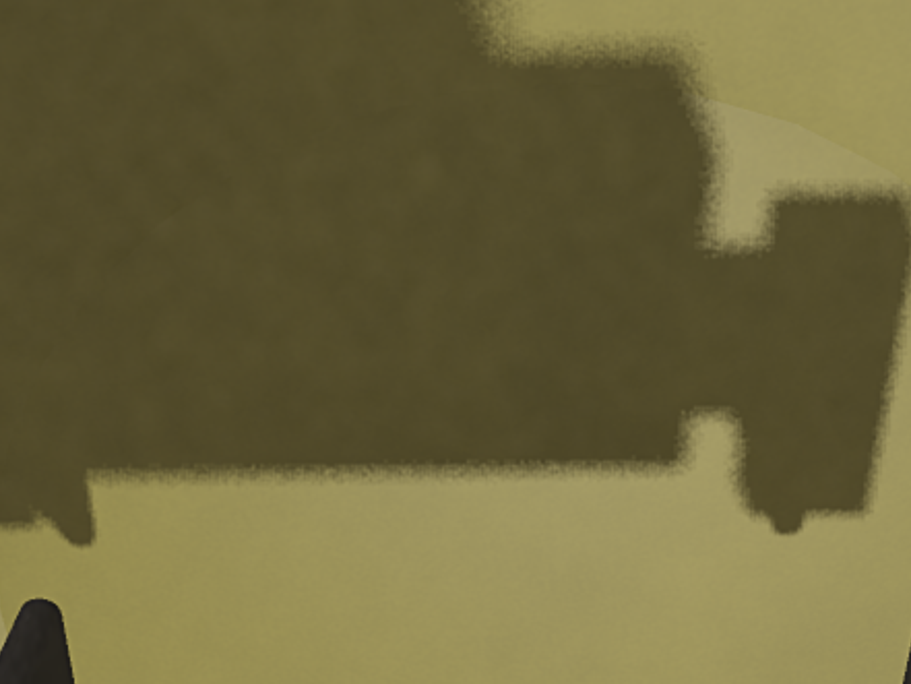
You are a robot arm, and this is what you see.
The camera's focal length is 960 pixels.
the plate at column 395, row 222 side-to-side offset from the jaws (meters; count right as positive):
-0.009
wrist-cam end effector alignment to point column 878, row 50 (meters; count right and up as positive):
[0.038, 0.058]
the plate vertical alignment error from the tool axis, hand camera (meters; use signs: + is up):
0.039
